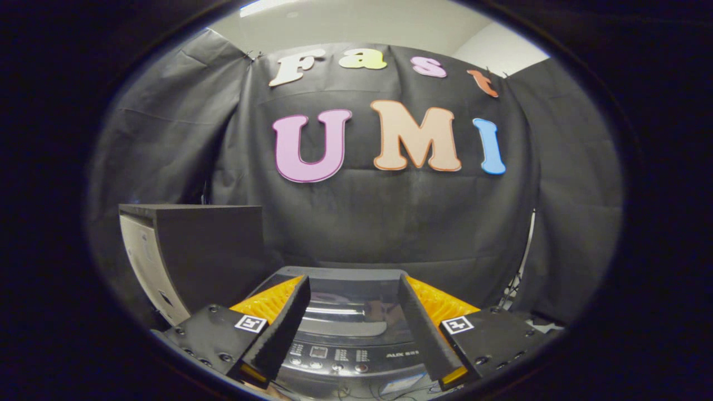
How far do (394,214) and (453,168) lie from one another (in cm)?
29.0

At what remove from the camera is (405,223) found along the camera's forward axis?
59.9cm

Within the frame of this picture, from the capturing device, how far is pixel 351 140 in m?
0.574

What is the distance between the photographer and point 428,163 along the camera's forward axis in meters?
0.576

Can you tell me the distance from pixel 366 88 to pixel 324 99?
0.558 ft

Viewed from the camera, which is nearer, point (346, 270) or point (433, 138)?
point (346, 270)

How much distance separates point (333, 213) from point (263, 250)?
10.78 inches

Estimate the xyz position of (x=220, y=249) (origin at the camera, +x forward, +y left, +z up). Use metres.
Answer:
(0.246, 0.249, -0.085)

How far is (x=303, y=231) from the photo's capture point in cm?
62.3

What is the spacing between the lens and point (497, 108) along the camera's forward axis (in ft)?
1.889

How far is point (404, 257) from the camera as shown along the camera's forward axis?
607 millimetres

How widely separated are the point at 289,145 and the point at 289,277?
50.9 centimetres

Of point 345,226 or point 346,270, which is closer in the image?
point 346,270

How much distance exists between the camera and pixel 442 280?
0.608 metres

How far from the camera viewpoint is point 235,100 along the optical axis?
1.769ft

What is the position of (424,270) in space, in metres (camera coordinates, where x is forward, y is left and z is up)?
(0.606, -0.233, -0.264)

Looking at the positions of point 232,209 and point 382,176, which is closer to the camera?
point 232,209

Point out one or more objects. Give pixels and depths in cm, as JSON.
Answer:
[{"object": "dark top-loading washing machine", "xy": [348, 279], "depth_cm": 41.9}]
